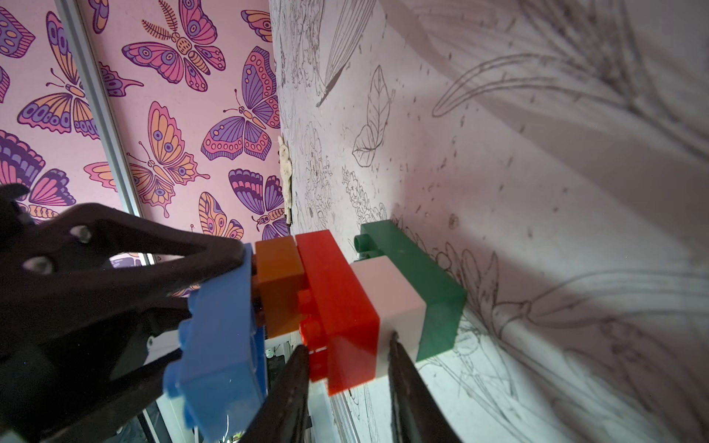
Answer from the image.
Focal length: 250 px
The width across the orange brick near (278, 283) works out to 1.9 centimeters.
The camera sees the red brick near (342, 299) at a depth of 9.5 centimeters.
